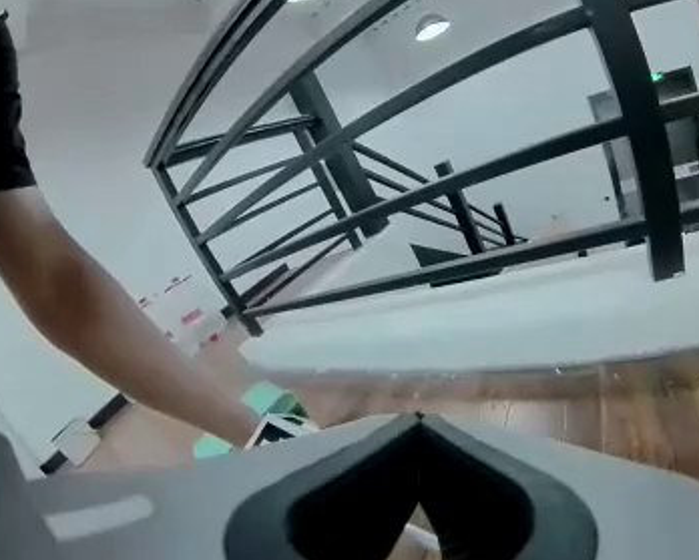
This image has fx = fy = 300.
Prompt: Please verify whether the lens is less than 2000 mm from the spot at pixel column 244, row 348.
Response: yes

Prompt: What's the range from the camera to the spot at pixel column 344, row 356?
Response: 86.0 cm

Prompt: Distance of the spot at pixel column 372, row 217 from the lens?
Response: 63.6 cm

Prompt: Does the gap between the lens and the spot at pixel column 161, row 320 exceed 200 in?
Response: no

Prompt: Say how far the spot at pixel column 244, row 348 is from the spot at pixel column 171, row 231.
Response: 145.5 cm

